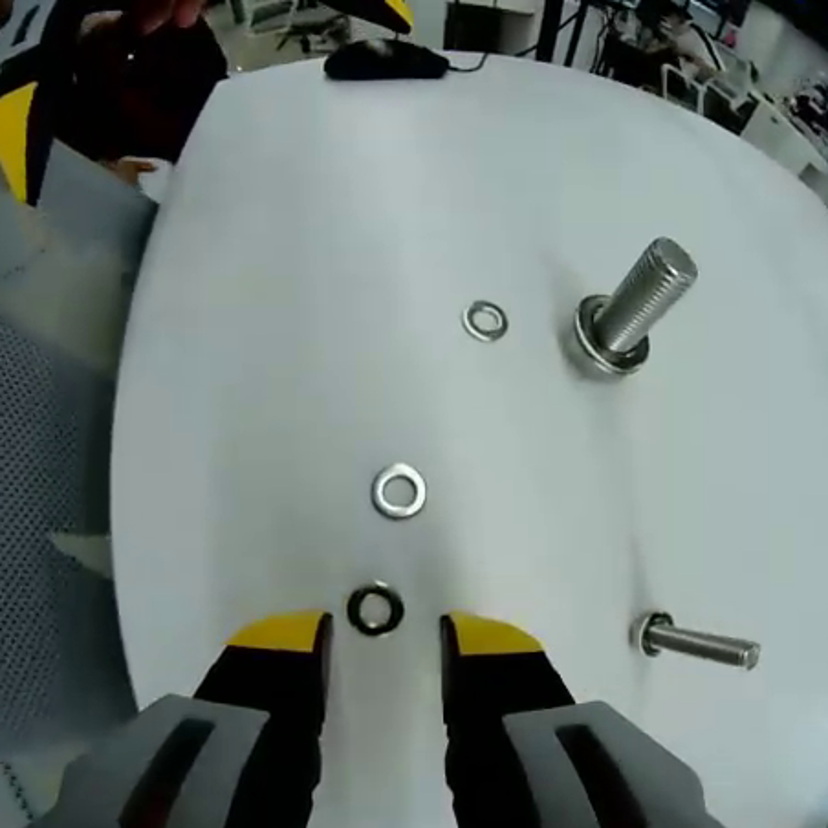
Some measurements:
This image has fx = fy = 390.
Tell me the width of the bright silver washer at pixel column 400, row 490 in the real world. 0.019 meters
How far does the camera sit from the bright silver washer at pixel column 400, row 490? 0.136 meters
